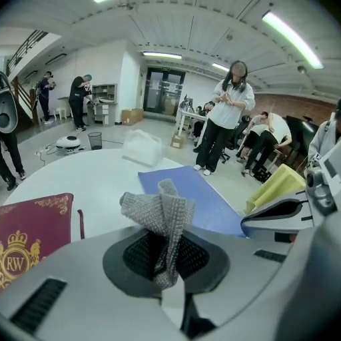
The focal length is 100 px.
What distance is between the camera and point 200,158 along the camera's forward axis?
155.9cm

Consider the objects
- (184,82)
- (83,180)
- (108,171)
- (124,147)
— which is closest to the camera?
(83,180)

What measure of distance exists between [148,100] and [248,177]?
5.14 meters

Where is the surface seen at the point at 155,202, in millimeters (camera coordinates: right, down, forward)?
(-13, 28, 83)

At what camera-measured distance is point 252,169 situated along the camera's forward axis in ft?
6.97

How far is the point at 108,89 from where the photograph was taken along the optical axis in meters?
2.21

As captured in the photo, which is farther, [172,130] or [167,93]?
[167,93]

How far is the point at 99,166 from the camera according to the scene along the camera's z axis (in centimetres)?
20.0

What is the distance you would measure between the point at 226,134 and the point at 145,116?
4.18 m

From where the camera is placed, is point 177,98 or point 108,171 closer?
point 108,171

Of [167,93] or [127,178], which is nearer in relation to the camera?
[127,178]

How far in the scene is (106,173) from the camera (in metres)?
0.19

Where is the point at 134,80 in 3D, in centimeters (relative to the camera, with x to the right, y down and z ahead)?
(-126.1, -337.2, 291.1)

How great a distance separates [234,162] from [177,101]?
12.878ft

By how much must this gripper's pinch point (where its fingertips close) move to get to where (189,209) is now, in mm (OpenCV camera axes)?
(26, -5, 16)

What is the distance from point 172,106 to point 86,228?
215.31 inches

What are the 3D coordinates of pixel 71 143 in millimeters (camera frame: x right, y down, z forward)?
(-1543, -440, 1146)

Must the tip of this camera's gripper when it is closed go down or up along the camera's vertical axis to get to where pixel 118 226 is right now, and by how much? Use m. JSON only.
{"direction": "down", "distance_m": 0.021}

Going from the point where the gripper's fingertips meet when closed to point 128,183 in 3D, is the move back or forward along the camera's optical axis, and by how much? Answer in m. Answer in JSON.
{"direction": "forward", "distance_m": 0.074}

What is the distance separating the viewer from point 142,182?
18.8 centimetres

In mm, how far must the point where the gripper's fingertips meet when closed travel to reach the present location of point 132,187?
101

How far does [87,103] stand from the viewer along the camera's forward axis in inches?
84.25

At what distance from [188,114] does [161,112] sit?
11.279ft

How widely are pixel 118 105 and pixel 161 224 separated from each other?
3.51 metres

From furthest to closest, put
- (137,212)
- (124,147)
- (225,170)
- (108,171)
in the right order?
(225,170) > (124,147) > (108,171) > (137,212)

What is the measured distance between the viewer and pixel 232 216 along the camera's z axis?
0.17m

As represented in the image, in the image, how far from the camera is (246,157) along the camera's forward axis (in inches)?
94.91
